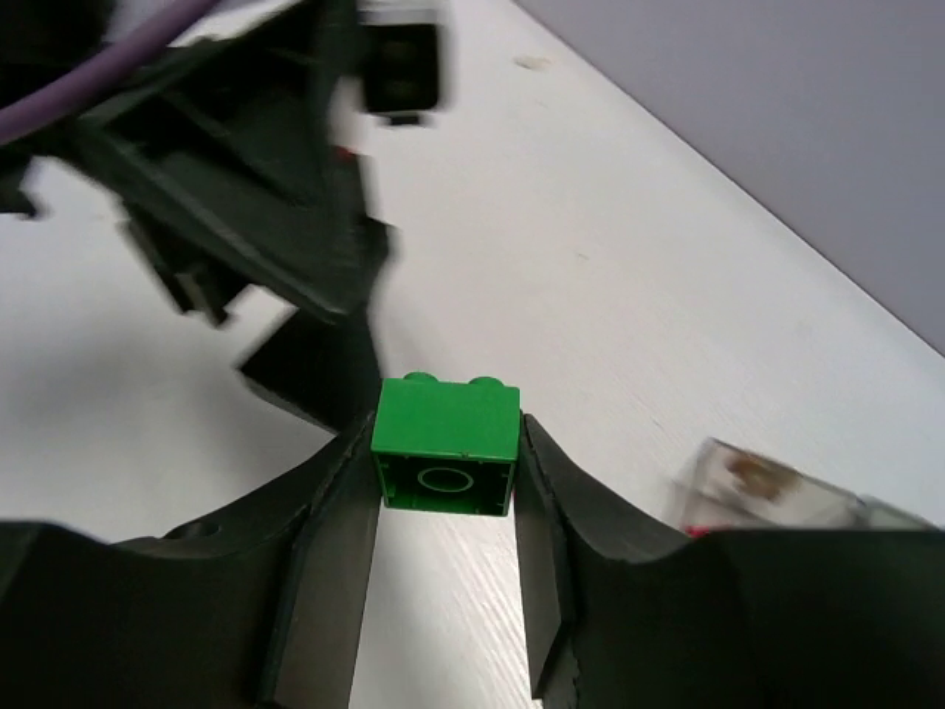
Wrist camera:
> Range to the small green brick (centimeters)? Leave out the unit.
12
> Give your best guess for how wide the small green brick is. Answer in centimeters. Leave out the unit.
3
